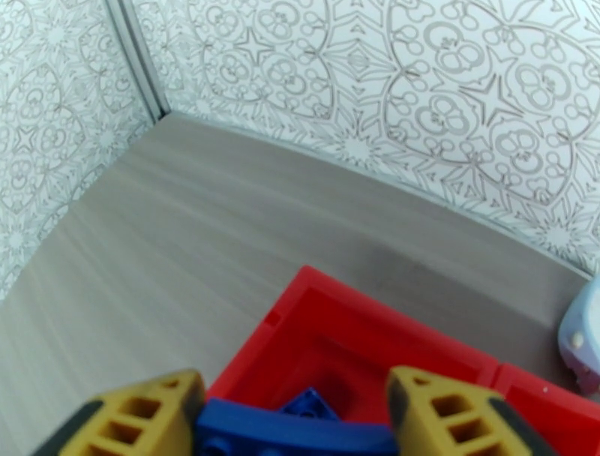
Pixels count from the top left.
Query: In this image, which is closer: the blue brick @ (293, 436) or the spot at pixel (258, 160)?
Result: Looks like the blue brick @ (293, 436).
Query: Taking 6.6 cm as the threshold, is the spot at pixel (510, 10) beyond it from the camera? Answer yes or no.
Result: yes
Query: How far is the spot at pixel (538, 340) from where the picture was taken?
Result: I'd estimate 7.3 in.
